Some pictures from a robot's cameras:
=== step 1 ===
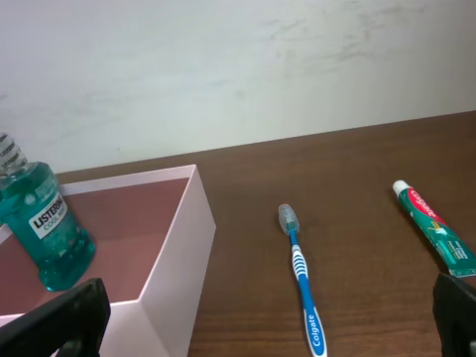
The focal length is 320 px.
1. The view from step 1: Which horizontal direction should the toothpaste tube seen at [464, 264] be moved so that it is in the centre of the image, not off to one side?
left
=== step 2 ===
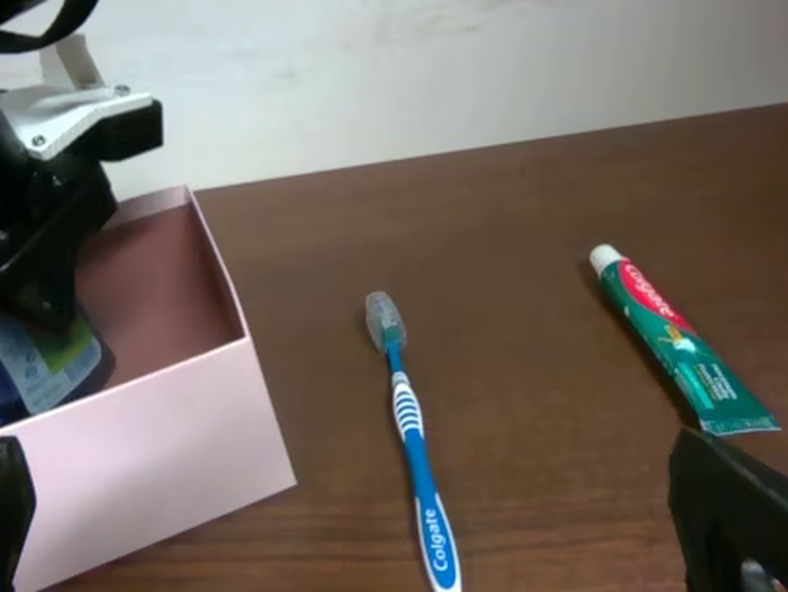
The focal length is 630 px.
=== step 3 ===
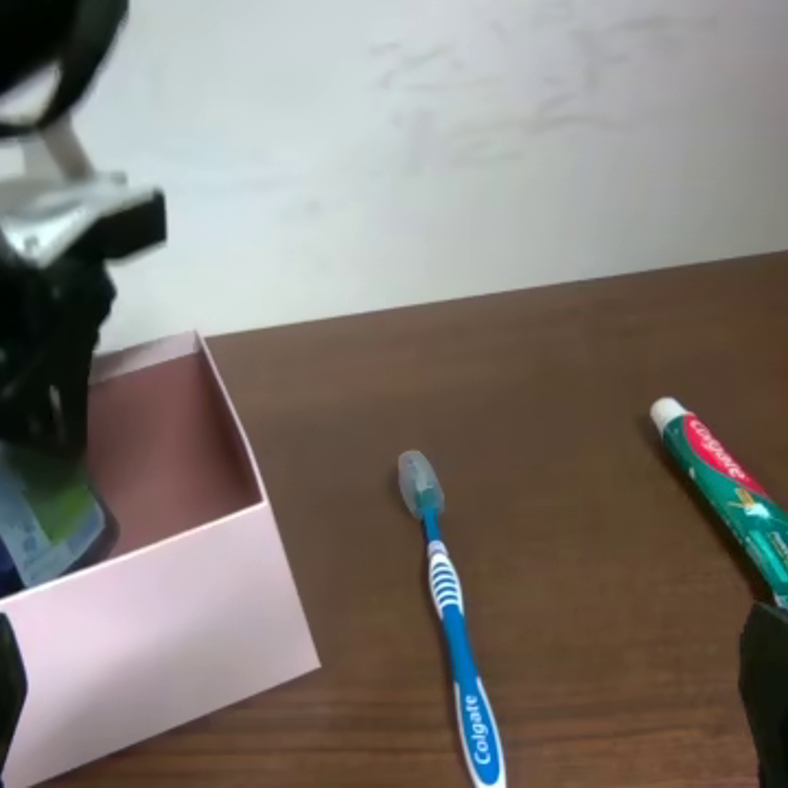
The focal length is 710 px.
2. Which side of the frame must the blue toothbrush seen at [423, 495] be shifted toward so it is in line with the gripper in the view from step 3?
left
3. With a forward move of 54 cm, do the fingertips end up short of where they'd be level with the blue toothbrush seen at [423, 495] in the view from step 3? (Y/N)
N
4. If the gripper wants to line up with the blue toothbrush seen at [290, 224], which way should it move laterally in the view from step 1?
right
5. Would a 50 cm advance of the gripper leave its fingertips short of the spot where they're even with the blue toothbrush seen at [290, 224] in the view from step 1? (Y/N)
N
